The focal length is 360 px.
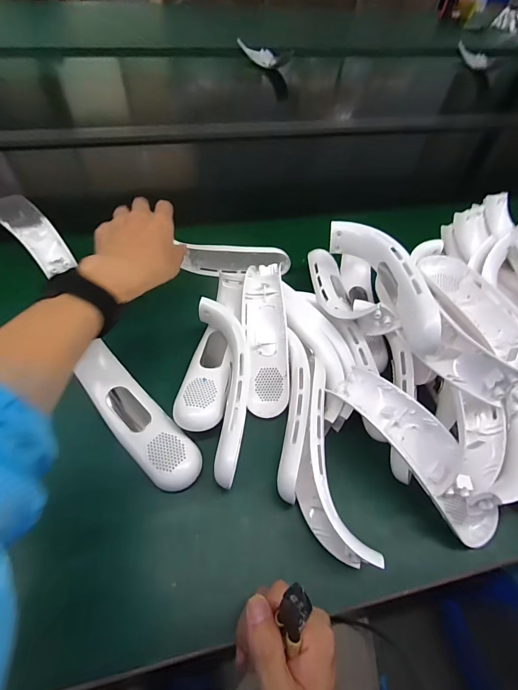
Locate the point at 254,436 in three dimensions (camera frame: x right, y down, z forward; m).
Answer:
(-0.005, 0.098, 0.386)

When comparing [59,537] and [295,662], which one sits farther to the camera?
[59,537]

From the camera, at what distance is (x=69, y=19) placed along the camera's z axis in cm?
144.3

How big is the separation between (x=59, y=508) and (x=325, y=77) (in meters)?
2.032

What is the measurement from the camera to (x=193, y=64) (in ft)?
4.790

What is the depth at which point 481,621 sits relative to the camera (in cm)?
78.4

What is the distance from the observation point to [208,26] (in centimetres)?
136.3

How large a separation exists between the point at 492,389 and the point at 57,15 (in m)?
2.037

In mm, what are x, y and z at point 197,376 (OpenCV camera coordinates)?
(-66, 34, 392)

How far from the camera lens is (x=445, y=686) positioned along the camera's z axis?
88.7cm

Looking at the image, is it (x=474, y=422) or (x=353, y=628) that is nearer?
(x=474, y=422)

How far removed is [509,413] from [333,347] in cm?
17.6

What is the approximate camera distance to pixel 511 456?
0.321 metres

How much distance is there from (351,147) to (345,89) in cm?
88.2

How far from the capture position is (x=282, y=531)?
0.340 meters

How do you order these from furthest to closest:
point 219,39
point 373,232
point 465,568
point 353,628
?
point 219,39
point 353,628
point 373,232
point 465,568

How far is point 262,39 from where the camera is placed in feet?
4.692

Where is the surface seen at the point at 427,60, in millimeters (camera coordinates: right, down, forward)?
(691, -1169, 1434)

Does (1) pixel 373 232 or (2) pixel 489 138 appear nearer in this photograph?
(1) pixel 373 232

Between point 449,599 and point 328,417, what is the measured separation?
81.2cm

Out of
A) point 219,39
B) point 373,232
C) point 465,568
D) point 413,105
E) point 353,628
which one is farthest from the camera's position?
point 413,105

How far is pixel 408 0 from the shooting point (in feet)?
4.843

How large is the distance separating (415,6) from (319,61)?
0.432 m
